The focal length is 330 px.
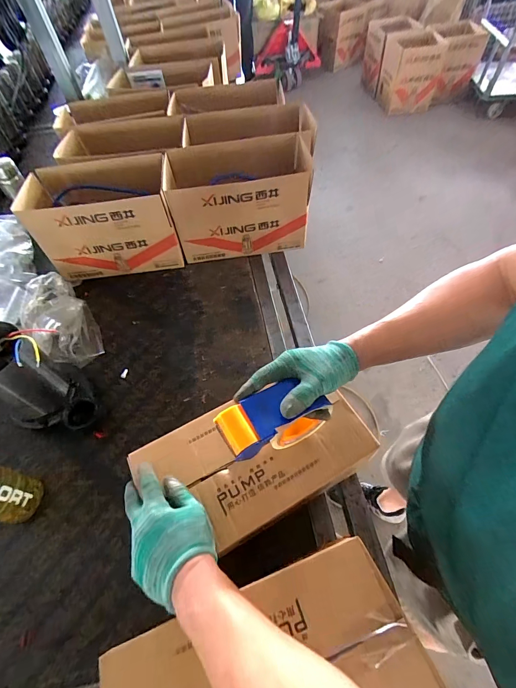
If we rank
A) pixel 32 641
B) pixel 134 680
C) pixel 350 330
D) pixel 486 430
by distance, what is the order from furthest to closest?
pixel 350 330, pixel 32 641, pixel 134 680, pixel 486 430

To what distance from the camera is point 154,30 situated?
1.277 meters

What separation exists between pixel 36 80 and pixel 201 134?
0.931 metres

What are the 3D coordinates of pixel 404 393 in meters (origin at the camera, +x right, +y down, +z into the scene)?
(0.651, 0.220, 1.464)

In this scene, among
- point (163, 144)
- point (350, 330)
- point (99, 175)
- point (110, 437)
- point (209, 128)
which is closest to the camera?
point (110, 437)

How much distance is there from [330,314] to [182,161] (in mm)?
1247

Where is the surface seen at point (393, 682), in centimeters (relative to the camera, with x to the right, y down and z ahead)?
(14.3, 35.6, 34.6)

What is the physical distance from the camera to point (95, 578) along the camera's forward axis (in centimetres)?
53.4

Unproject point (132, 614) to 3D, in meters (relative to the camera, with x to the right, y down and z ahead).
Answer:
(-0.193, 0.414, 0.504)

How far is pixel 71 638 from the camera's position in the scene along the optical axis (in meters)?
0.494

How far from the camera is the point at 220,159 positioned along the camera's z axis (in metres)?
0.846

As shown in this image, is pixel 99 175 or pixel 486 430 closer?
pixel 486 430

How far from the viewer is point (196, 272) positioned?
0.891 metres

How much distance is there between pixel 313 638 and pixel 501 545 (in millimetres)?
248

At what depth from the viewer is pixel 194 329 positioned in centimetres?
79.1

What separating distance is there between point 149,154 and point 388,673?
3.356 feet

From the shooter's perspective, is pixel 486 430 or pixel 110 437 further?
pixel 110 437

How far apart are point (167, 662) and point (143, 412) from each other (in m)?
0.408

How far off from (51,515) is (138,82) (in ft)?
4.328

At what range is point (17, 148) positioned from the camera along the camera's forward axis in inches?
47.78

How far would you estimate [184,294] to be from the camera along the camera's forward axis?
0.851 meters

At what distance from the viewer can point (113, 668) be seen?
36.8 cm
